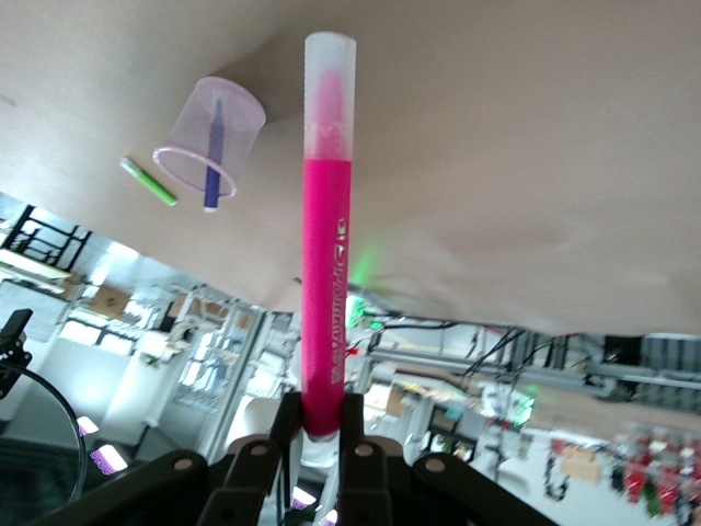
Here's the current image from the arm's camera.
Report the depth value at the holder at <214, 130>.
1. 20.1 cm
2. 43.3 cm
2

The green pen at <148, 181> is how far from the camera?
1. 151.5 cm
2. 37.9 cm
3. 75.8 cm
3

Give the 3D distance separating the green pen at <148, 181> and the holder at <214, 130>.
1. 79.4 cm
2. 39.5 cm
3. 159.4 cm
2

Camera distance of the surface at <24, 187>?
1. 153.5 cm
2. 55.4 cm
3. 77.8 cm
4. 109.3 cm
4

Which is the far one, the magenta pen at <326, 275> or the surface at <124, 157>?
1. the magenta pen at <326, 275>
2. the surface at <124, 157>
2

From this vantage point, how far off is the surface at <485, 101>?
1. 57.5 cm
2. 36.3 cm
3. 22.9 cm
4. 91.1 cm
2

